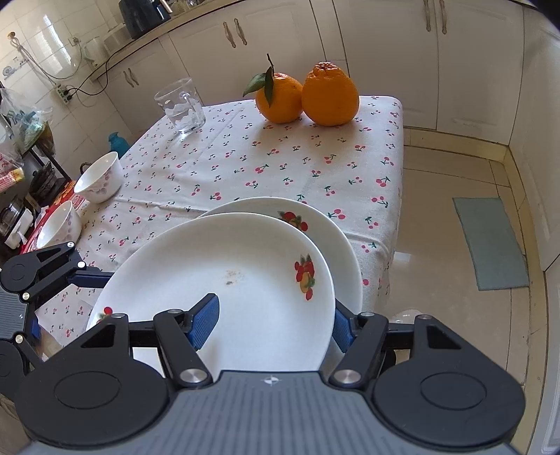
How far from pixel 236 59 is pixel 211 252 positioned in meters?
1.190

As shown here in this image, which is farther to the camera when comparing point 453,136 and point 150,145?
point 453,136

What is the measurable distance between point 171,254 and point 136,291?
0.037 metres

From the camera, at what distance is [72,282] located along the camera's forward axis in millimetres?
175

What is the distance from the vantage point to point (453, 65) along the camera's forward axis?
626 mm

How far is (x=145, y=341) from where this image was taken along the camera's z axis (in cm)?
8.4

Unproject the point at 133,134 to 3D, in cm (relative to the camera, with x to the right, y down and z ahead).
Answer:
(-108.4, -83.2, 172.6)

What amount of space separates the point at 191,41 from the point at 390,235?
1311 mm

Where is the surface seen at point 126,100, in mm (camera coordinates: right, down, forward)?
(-1024, -988, 1442)

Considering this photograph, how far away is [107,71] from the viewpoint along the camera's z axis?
1.229m

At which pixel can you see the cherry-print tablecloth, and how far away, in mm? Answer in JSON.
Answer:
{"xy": [245, 165], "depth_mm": 334}

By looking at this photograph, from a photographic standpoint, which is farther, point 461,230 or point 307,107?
point 461,230

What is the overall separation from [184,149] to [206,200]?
0.561 feet

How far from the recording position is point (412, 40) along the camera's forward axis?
63.2 centimetres

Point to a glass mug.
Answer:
[180,107]

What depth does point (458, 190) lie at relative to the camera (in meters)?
0.815

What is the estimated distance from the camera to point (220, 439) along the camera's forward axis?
0.037 meters

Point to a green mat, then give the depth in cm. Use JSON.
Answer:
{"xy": [490, 242], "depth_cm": 66.0}

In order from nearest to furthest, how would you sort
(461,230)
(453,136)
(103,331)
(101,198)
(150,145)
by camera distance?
(103,331), (101,198), (150,145), (461,230), (453,136)

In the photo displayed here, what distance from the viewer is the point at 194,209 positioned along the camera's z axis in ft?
1.002
